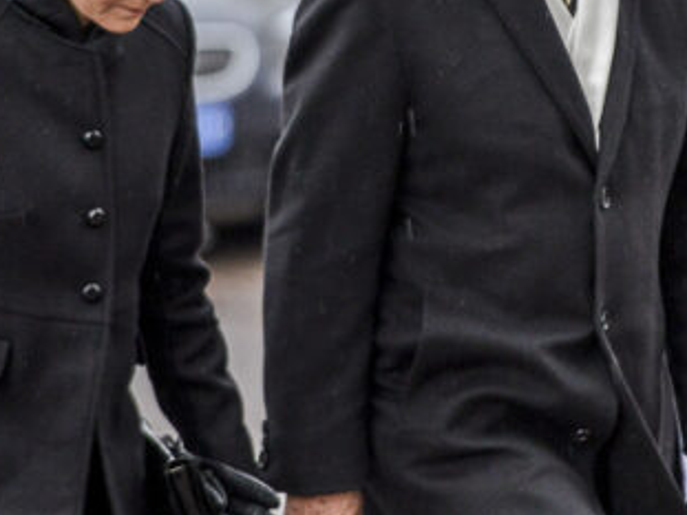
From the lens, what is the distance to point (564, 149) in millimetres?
7950

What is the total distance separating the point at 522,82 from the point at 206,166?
13.3m

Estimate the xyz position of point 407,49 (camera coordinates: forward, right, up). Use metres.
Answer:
(7.99, 0.08, 0.26)

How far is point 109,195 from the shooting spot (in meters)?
7.65

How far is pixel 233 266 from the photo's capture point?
2203 centimetres

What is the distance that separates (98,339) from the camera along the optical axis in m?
7.62

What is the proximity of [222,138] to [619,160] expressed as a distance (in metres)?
13.3

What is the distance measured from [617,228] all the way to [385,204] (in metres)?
0.29

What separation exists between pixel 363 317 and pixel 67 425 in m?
0.62

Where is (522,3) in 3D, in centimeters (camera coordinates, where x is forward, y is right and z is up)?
(802, 22, 32)

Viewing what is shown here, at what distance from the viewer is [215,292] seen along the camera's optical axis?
2074 cm

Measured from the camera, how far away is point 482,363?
26.2 feet

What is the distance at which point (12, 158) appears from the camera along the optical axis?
7548mm

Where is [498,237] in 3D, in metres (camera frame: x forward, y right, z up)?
(7.95, 0.19, 0.02)

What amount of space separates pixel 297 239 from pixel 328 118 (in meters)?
0.17

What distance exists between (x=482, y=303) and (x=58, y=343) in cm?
66

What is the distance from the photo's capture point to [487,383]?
26.2 feet

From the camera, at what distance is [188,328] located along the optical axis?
8001mm
